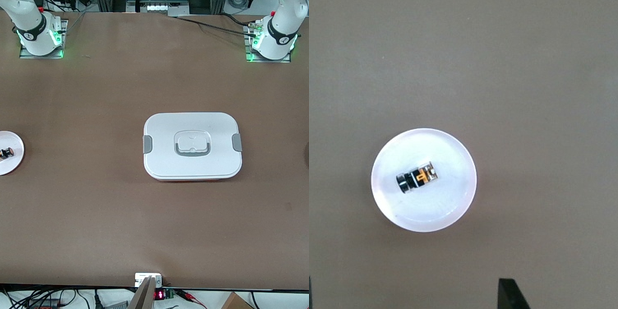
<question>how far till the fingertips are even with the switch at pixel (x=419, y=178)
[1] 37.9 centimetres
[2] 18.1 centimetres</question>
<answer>1</answer>
